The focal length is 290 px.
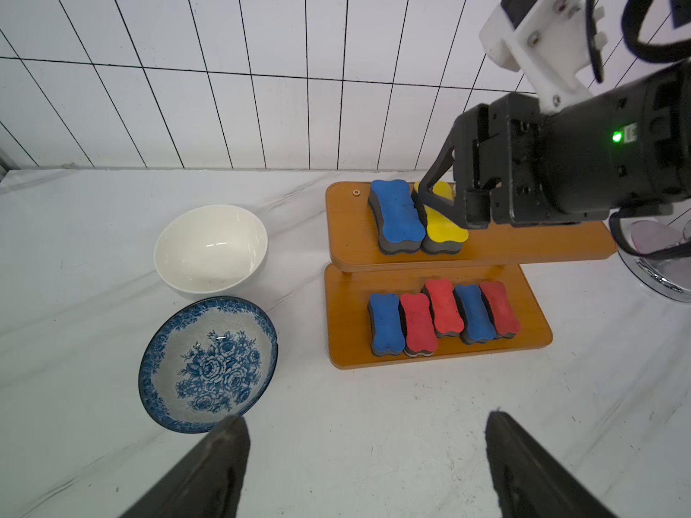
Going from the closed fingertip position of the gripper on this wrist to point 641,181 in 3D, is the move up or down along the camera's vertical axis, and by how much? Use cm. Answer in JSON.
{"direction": "up", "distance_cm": 7.7}

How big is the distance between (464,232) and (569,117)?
0.412 ft

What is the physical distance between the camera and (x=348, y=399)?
1.040 ft

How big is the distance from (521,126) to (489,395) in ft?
0.975

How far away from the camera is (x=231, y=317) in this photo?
0.322m

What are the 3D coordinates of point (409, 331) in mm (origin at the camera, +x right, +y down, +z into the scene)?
(75, 79, 334)

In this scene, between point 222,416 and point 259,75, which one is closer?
point 222,416

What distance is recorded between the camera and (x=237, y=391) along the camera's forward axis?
11.85 inches

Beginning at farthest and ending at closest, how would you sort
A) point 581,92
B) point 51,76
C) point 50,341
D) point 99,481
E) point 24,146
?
point 24,146
point 51,76
point 50,341
point 99,481
point 581,92

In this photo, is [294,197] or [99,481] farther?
[294,197]

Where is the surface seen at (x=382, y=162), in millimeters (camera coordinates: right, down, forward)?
(74, -173, 553)

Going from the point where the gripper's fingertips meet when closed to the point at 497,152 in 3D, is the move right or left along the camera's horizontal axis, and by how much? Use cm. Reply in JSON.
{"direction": "right", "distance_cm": 7.2}

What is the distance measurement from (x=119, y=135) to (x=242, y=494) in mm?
493

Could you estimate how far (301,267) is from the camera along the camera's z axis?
15.88 inches

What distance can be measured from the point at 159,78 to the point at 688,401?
799 millimetres

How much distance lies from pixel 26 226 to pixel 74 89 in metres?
0.182

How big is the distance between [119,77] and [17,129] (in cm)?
17.8

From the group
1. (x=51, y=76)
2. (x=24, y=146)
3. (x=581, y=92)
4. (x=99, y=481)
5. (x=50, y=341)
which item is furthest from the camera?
(x=24, y=146)

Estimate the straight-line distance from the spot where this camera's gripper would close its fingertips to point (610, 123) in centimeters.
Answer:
14.2

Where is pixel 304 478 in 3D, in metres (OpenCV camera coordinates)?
(-0.038, 0.195, 0.276)

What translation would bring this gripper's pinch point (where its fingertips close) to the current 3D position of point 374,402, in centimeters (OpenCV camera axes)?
(2.9, 9.6, 22.3)

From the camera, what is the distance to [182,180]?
0.472 m

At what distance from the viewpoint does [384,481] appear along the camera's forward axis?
0.917ft

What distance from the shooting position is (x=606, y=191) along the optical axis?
0.375ft

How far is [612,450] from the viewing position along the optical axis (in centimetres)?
31.0

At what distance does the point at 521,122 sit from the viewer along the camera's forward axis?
0.137m

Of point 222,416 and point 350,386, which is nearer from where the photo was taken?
point 222,416
